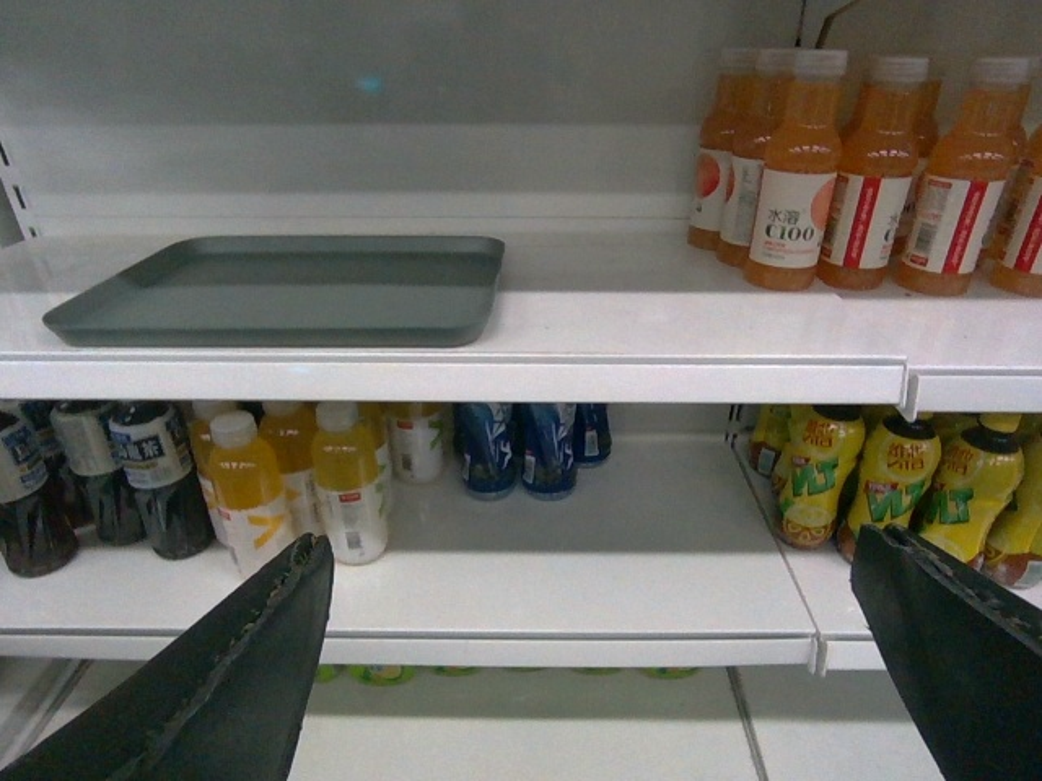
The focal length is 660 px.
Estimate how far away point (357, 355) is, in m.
0.476
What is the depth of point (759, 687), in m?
0.858
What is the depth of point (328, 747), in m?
0.791
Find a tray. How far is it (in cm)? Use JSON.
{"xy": [218, 269], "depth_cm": 63.9}
